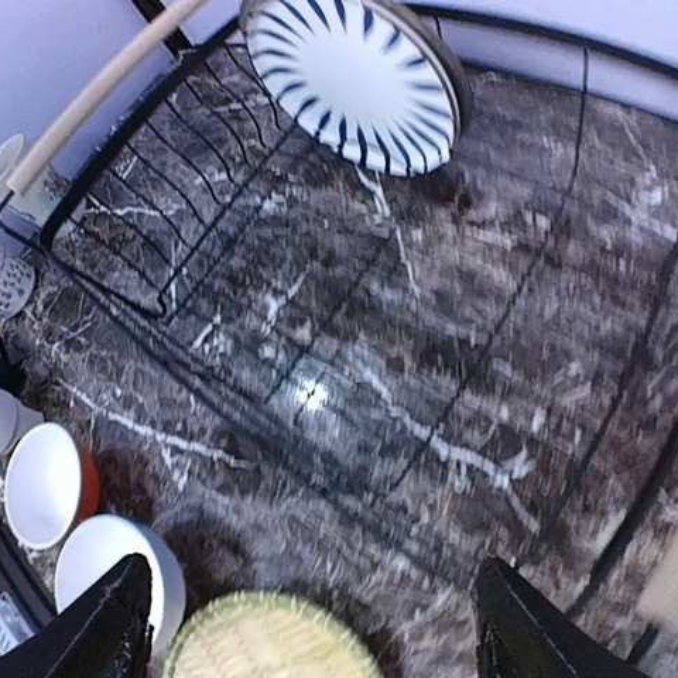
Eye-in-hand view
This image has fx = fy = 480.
The vertical direction in the picture that takes the wooden handle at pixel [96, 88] to the bowl at pixel [52, 476] is down.
The plate at pixel [358, 71] is the target; the vertical direction the bowl at pixel [52, 476] needs to travel in the image is up.
In this photo, the way the bowl at pixel [52, 476] must go, left or right, to reach the plate at pixel [358, 71] is right.
Relative to the gripper, the wooden handle is on the left.
